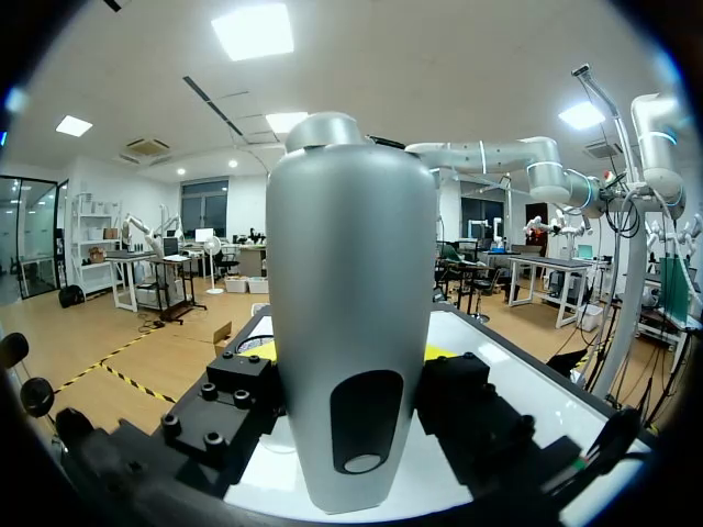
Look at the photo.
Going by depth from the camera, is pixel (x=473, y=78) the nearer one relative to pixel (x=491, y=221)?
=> yes
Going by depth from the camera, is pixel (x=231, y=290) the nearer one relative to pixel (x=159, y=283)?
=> no
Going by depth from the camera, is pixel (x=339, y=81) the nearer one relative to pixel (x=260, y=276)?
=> yes
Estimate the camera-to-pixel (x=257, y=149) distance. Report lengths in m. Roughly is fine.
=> 3.6 m
